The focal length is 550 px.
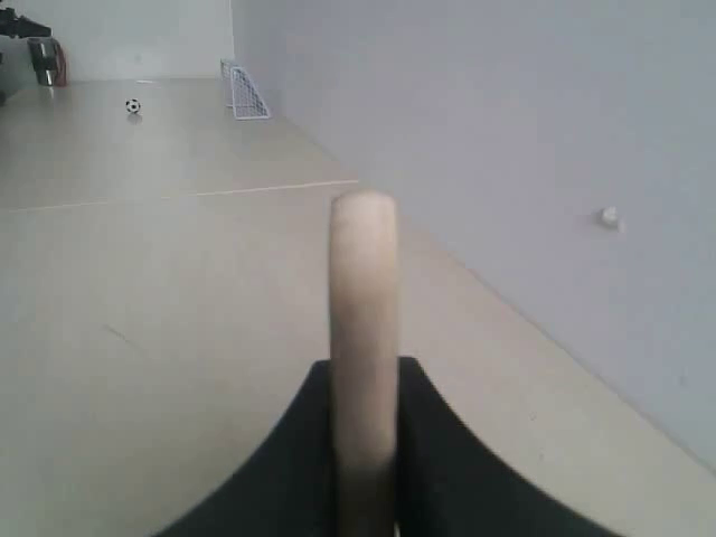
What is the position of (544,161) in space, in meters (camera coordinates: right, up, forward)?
(0.153, 0.070, 0.451)

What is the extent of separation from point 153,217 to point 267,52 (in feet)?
2.754

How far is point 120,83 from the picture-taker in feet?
5.892

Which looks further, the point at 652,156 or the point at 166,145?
the point at 166,145

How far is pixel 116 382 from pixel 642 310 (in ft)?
1.245

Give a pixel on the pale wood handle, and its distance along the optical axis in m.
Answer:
(365, 291), 0.083 m

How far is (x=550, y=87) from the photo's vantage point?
1.418 ft

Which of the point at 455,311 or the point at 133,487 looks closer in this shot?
the point at 133,487

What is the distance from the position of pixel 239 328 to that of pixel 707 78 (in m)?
0.382

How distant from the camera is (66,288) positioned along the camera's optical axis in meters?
0.548

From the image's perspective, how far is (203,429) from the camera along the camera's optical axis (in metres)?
0.371

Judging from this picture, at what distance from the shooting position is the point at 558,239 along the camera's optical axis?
0.447 metres

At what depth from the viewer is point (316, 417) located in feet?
0.301

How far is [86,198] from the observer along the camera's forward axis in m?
0.787

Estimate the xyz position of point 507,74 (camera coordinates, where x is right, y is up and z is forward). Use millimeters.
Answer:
(131, 151, 482)

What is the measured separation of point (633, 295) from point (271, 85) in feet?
3.988

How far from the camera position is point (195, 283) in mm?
559

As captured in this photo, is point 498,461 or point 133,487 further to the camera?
point 133,487
